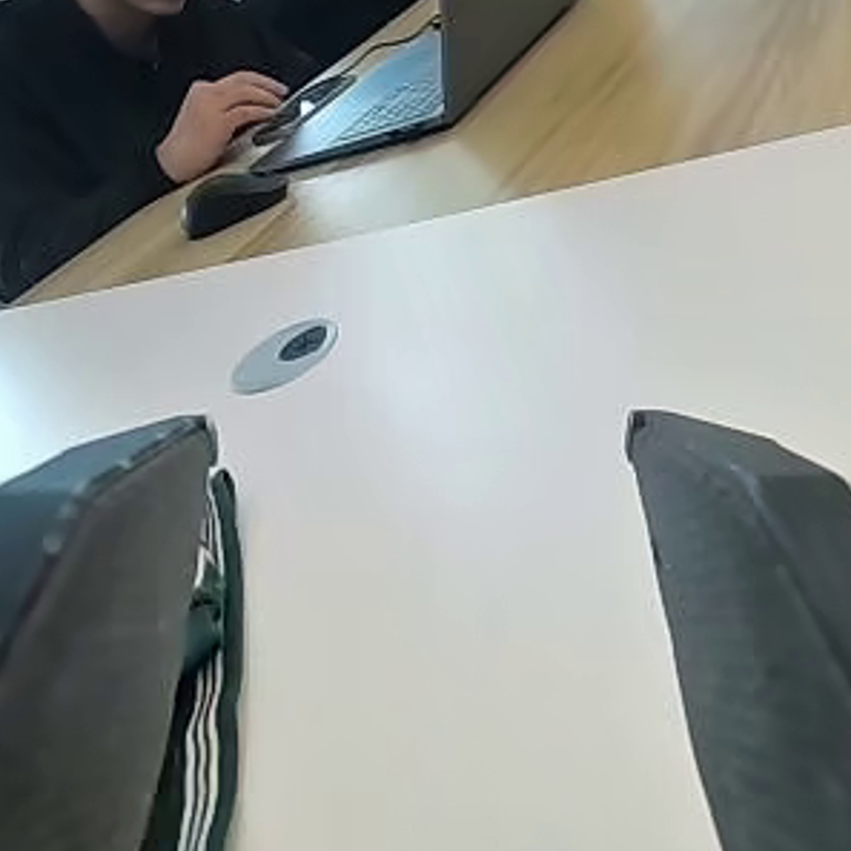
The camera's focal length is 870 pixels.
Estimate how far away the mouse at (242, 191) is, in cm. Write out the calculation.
Real span ~ 8.8 cm
Edge pixels: (184, 219), (277, 175)
Span in the image = sqrt((277 - 184)**2 + (219 - 175)**2) = 103 px
Distance from the camera = focal length * real span / span in the image = 870 * 8.8 / 103 = 74.3 cm
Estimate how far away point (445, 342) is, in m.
0.376
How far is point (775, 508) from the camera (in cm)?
7.1
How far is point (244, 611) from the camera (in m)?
0.281
